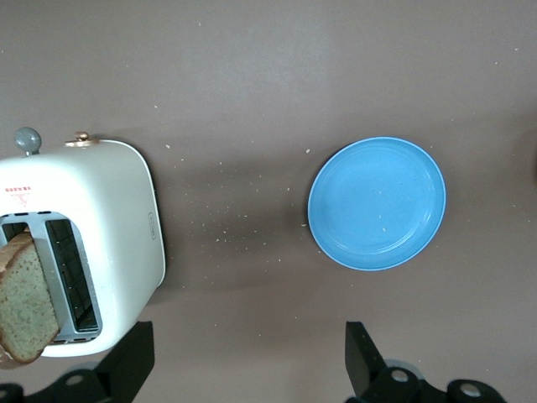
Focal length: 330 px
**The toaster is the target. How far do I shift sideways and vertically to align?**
left 0.16 metres, up 0.03 metres

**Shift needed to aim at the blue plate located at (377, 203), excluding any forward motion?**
right 0.17 metres, up 0.04 metres

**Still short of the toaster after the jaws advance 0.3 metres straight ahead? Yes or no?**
no

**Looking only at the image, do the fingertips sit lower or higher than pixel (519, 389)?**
higher

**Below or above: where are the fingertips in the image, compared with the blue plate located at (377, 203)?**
below

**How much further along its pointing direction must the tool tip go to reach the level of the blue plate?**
0.32 metres

